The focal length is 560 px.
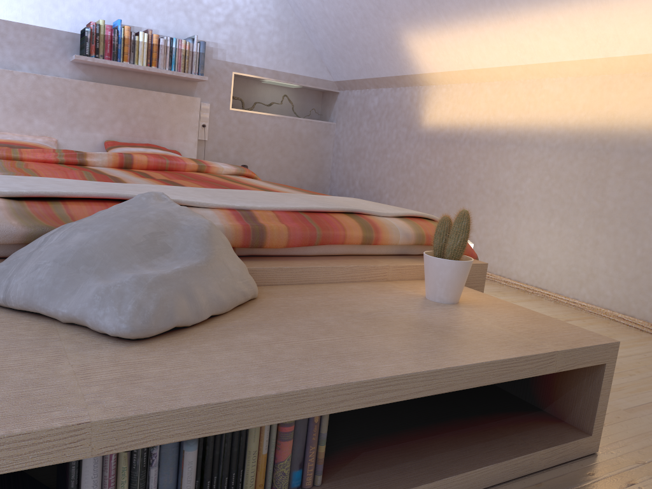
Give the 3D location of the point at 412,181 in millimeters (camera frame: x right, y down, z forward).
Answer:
(645, -469, 4222)

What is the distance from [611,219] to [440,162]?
134 cm

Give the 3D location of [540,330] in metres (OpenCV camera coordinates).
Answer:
(0.55, 0.22, 1.44)

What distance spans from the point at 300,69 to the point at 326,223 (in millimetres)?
3344

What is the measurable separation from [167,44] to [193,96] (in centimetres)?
47

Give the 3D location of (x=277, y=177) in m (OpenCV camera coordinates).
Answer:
(-0.42, -0.58, 4.92)

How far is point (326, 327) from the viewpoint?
4.20 ft

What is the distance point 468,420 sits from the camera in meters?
1.45

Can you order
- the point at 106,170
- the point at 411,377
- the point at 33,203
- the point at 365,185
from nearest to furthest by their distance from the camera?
the point at 411,377, the point at 33,203, the point at 106,170, the point at 365,185

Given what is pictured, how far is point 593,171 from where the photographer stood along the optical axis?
9.80 feet

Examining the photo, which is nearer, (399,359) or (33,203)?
(399,359)

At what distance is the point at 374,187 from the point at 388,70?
3.01 feet

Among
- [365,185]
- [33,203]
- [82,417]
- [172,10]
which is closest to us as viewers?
[82,417]

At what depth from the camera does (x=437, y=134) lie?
3994mm

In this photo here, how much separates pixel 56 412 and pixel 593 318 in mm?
2739

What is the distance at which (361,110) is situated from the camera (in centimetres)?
478

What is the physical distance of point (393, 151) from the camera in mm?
4410

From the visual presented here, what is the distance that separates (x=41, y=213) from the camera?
1372mm

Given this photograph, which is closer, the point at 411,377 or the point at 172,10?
the point at 411,377

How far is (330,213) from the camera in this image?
1.92 meters

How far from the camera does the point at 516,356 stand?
122 centimetres

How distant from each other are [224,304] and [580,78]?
2.61 metres

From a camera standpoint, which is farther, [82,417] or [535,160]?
[535,160]
